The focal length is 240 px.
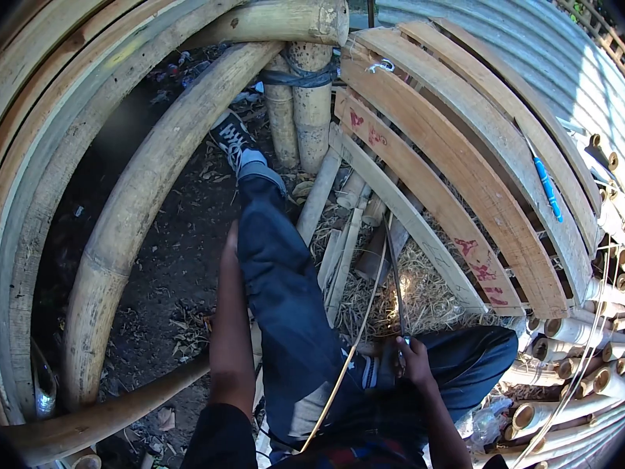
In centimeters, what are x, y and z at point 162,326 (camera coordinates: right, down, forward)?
(-42.8, 26.5, 55.3)

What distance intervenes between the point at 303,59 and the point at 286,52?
45mm

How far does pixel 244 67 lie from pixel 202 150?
1.910 feet

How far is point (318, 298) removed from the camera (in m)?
0.391

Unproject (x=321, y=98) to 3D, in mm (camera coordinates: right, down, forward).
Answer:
(18, -279, 436)

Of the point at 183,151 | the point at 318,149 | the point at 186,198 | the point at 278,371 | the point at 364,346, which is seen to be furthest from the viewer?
the point at 186,198

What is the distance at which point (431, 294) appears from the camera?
533 mm

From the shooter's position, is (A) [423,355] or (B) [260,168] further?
(B) [260,168]

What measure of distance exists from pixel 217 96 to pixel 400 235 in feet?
1.604

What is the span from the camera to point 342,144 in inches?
22.18

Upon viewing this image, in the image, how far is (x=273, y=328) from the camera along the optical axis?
0.345 meters

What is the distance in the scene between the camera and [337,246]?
627 millimetres

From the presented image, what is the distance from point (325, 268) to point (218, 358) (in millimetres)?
358

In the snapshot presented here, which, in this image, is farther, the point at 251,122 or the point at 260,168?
the point at 251,122

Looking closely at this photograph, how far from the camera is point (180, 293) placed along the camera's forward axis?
590 millimetres

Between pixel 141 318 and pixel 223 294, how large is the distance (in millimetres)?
398

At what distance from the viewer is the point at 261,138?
0.786 m

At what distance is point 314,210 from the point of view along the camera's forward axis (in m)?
0.572

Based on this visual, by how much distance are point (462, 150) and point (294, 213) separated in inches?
19.52

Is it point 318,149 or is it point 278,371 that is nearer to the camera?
point 278,371

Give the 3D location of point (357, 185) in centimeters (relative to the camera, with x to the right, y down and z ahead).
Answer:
(12.1, -13.3, 63.4)

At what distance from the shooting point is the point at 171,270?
602 mm

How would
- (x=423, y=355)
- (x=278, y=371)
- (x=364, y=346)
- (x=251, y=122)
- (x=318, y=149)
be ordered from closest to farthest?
(x=278, y=371)
(x=423, y=355)
(x=364, y=346)
(x=318, y=149)
(x=251, y=122)
